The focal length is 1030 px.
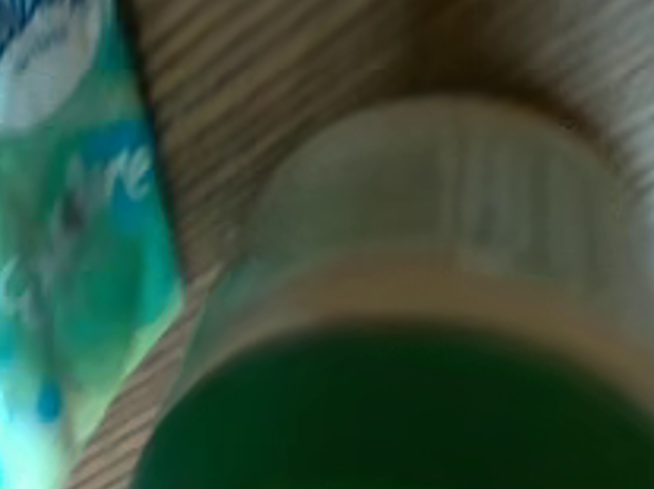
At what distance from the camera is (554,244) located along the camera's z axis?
11.9 cm

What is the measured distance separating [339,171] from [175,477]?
0.184 feet

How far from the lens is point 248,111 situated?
161mm

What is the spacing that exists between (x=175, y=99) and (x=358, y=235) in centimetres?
5.5

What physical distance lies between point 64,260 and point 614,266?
7.3cm

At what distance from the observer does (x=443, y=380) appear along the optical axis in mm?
96

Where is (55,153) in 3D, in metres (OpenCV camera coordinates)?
(-0.036, -0.012, 0.136)

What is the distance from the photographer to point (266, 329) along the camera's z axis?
0.109 m

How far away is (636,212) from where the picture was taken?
0.150 metres

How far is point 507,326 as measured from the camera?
4.07 inches

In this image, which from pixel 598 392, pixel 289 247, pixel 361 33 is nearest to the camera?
pixel 598 392

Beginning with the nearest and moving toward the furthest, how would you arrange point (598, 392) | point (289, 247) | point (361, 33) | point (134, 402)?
1. point (598, 392)
2. point (289, 247)
3. point (361, 33)
4. point (134, 402)

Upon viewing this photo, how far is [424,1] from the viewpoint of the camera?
147 millimetres

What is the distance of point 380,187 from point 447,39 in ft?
0.108

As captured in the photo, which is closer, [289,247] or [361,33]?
[289,247]

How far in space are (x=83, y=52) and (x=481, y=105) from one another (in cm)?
5.6

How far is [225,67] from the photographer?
0.516 feet

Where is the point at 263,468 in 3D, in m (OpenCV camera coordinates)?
(-0.005, 0.019, 0.089)

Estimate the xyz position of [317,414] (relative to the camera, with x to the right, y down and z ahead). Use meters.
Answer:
(-0.001, 0.015, 0.093)

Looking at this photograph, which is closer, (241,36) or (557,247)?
(557,247)

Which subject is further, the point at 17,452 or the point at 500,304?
the point at 17,452

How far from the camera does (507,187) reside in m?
0.126

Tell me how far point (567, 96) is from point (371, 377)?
0.072 meters
